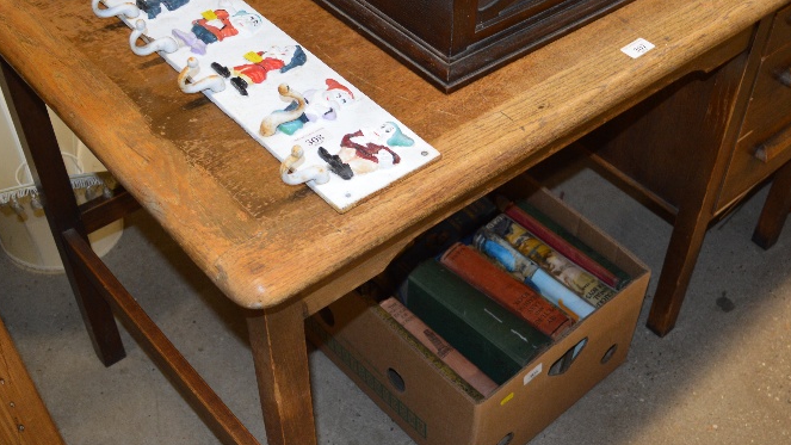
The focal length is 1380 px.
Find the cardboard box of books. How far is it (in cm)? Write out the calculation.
Position in the image: (484, 337)
Endpoints: (363, 389), (635, 258)
Span in the image = √((635 - 363)² + (389 - 258)²) = 302 px
Real span ≈ 45.2 cm
Depth = focal length × real span / span in the image = 1380 × 45.2 / 302 = 206.5 cm
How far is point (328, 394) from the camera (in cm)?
219.8
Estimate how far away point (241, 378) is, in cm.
220.1
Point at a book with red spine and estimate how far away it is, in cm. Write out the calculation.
Position in the image: (505, 289)
Endpoints: (446, 249), (564, 329)
Span in the image = √((564 - 446)² + (329 - 249)²) = 143 px
Real span ≈ 21.7 cm
Depth = focal length × real span / span in the image = 1380 × 21.7 / 143 = 209.4 cm
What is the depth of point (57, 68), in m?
1.597
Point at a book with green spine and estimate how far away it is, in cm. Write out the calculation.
Position in the image: (471, 321)
Endpoints: (407, 276), (529, 362)
Span in the image = √((529 - 407)² + (362 - 276)²) = 149 px
Real span ≈ 22.2 cm
Depth = focal length × real span / span in the image = 1380 × 22.2 / 149 = 205.6 cm
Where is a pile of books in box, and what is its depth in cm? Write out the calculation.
Position in the image: (496, 289)
Endpoints: (384, 310), (616, 265)
Span in the image = √((616 - 384)² + (310 - 265)²) = 236 px
Real span ≈ 36.0 cm
Depth = focal length × real span / span in the image = 1380 × 36.0 / 236 = 210.5 cm
